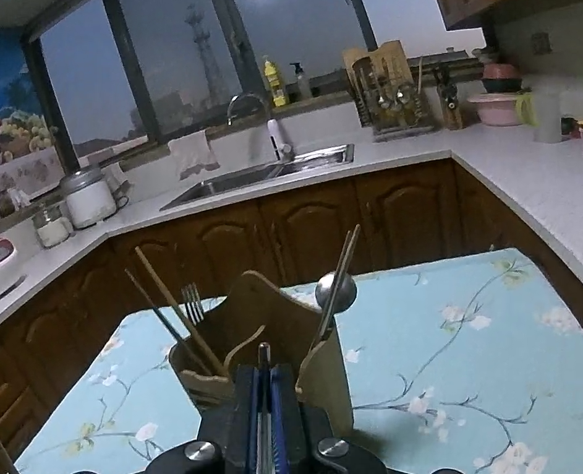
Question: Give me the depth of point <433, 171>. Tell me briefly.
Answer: I'd say 123.2 centimetres.

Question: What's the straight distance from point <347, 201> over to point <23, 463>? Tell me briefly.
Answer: 119.7 centimetres

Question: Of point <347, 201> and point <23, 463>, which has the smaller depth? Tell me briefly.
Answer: Point <23, 463> is closest.

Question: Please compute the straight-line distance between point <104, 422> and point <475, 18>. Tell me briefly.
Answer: 176.0 centimetres or so.

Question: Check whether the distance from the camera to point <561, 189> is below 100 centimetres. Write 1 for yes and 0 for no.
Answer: 1

